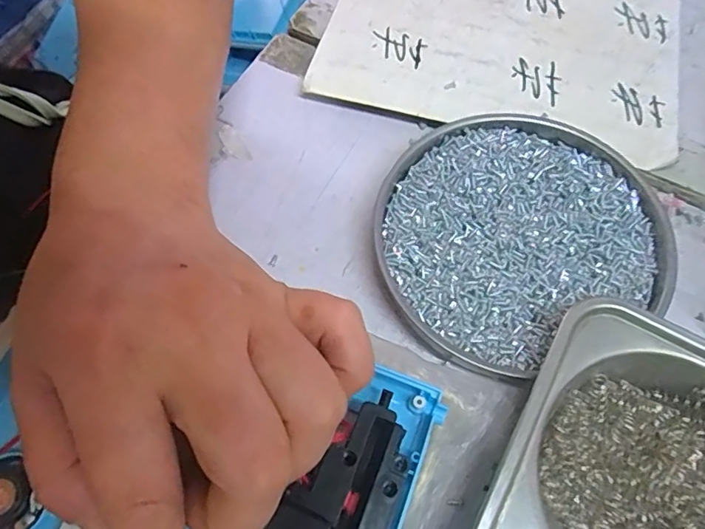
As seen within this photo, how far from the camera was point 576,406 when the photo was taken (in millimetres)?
220

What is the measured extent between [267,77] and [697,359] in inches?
10.49

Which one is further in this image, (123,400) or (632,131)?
(632,131)

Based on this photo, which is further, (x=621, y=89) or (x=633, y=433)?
(x=621, y=89)

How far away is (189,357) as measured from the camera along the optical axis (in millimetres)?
145

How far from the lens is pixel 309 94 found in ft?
1.03

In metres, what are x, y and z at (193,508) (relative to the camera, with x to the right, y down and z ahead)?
(-0.044, 0.068, 0.152)

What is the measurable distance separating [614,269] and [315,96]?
185 millimetres

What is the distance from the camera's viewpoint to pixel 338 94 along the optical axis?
0.31 meters

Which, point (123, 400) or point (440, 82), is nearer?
point (123, 400)

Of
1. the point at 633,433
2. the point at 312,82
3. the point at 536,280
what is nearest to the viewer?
the point at 633,433

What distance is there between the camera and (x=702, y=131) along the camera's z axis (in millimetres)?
304

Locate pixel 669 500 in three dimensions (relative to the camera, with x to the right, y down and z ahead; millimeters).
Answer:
(121, 90, 206)

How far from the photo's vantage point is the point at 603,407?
220mm

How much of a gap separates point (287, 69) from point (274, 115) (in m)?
0.04

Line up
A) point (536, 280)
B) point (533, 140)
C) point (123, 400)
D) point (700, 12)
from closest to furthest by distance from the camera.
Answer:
point (123, 400), point (536, 280), point (533, 140), point (700, 12)

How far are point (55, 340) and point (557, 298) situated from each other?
0.20 meters

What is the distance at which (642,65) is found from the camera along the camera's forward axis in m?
0.33

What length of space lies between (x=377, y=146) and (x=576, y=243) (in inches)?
4.68

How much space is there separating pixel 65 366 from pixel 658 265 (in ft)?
0.81

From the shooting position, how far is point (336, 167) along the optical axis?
0.30 m

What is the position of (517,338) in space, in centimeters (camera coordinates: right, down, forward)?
(7.3, 3.3, 23.8)

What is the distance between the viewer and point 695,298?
0.873 ft
